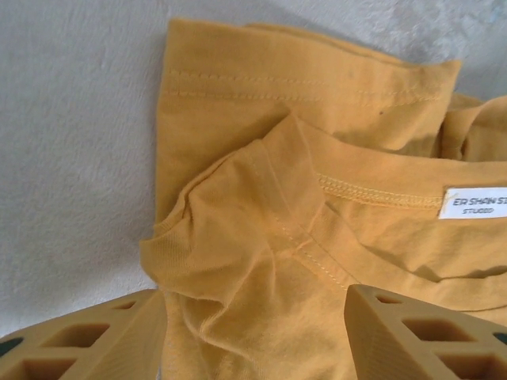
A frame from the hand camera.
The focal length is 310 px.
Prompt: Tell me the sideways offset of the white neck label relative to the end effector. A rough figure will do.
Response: 4 inches to the right.

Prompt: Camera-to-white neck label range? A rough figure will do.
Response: ~6 inches.

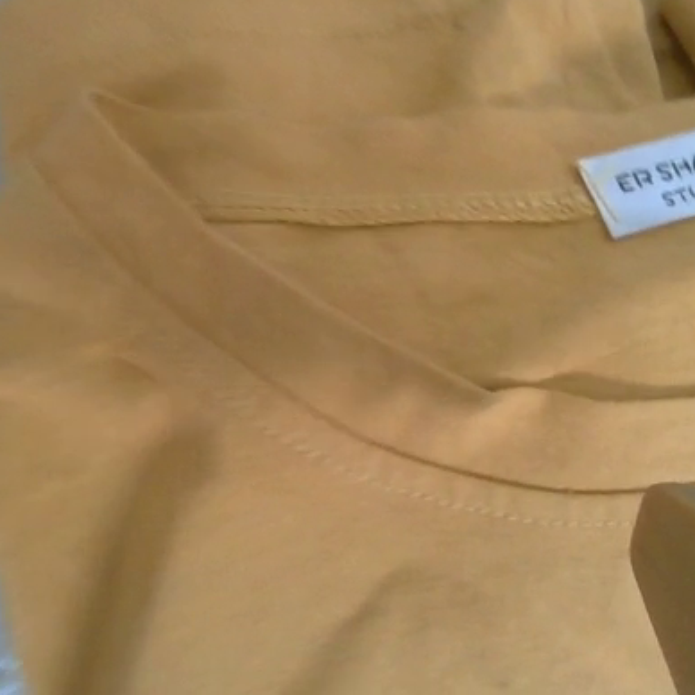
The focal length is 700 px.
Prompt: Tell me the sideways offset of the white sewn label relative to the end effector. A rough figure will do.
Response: 3 inches to the right.

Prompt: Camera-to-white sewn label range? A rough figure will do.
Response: ~5 inches.

